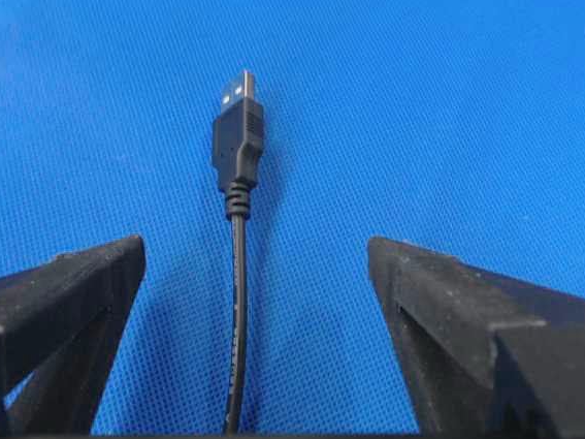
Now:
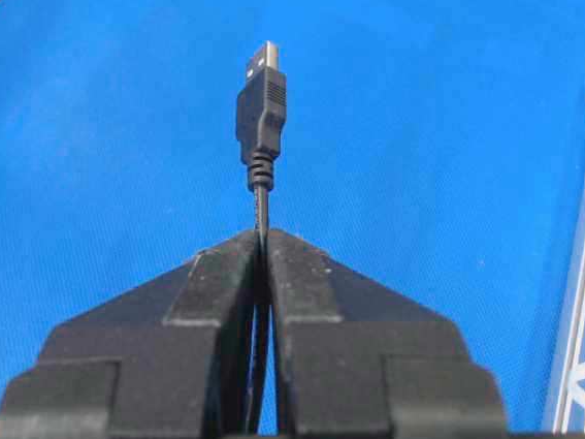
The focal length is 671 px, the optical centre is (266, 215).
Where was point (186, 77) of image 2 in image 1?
[145, 1]
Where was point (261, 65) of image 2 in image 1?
moved
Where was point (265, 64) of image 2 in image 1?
moved
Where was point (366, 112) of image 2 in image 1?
[371, 38]
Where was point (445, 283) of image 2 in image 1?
[481, 242]
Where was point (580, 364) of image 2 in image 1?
out of view
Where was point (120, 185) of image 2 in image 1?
[57, 127]
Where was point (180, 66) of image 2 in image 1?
out of view
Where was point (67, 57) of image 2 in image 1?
out of view
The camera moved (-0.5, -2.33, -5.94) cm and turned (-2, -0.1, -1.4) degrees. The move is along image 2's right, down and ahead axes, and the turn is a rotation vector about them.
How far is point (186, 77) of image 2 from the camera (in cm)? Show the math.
Same point in image 1: (145, 1)
Lens distortion: small
Corrected for the turn = (145, 1) rotated by (2, 0.1, 1.4) degrees = (150, -28)
Shift in y = -28 − 77 = -105 px
Pixels from centre = -28 − 215 = -243 px
Depth = (focal length × move down − pixels from centre × move ahead) / shift = (671 × (-2.33) − (-243) × (-5.94)) / (-105) = (-1563.43 − 1443.42) / (-105) = -3006.85 / (-105) = 28.6 cm
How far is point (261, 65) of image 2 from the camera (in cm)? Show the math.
Same point in image 1: it moved, so can't triangulate
Depth by eye ≈ 16.2 cm
